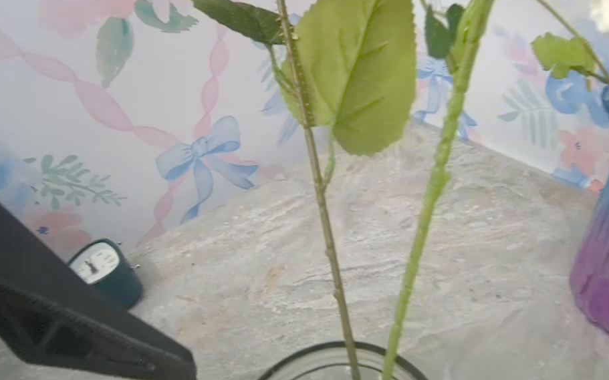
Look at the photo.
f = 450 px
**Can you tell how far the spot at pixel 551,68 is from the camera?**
0.385 meters.

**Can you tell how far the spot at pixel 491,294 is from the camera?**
0.489 meters.

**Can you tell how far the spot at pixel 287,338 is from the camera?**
0.502 meters.

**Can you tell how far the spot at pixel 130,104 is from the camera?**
0.655 meters.

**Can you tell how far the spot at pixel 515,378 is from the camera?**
0.411 meters.

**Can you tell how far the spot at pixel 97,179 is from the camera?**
0.673 meters.

